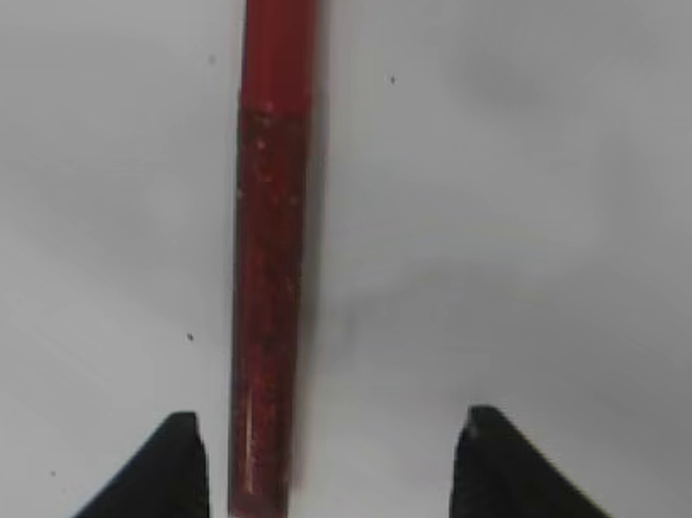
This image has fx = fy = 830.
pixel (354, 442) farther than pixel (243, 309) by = 2.6 cm
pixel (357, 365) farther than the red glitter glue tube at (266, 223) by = 2.6 cm
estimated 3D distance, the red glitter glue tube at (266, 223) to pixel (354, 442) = 6.2 cm
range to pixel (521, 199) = 17.0 cm
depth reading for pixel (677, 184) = 16.6 cm
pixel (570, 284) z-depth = 17.5 cm
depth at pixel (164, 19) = 16.5 cm
